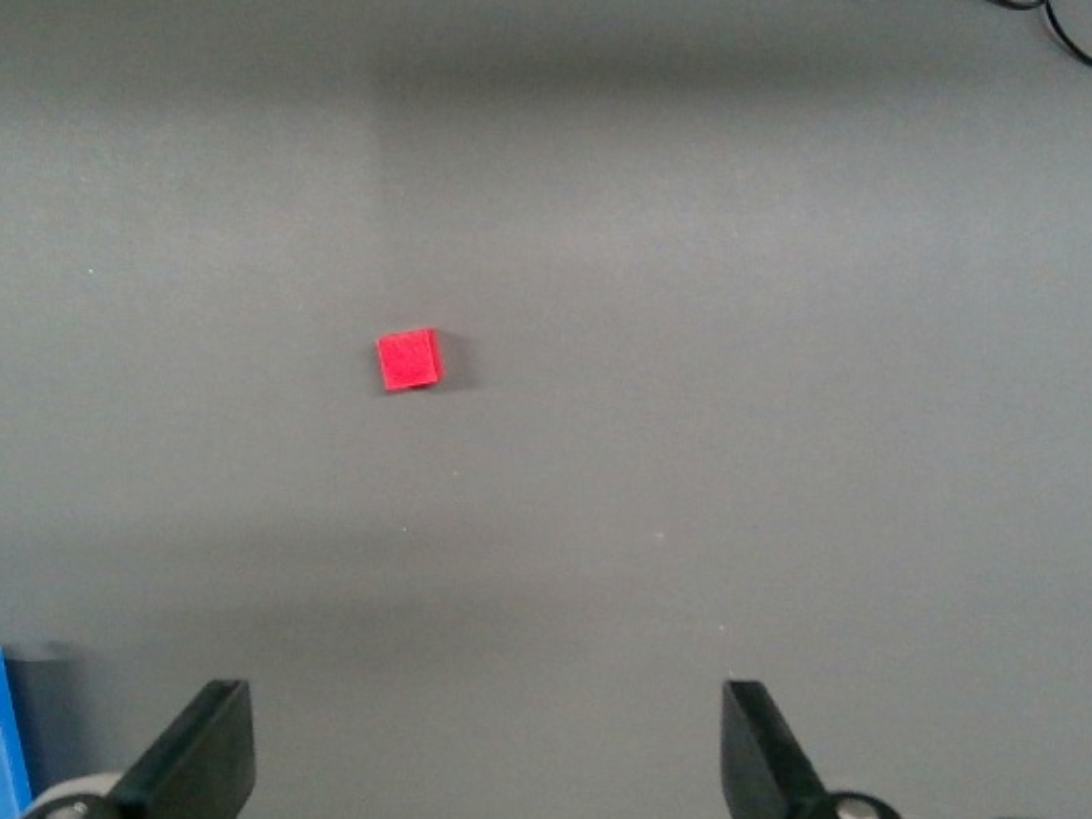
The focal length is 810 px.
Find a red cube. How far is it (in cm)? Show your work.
Position in the image: (409, 353)
Endpoints: (382, 365), (437, 354)
Span in pixels = sqrt((437 - 382)^2 + (365 - 354)^2) = 56 px
Actual span: about 3.8 cm
Depth = focal length * actual span / span in pixels = 810 * 3.8 / 56 = 55.0 cm
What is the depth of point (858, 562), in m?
0.60
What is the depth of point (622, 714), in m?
0.62
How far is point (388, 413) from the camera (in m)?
0.59
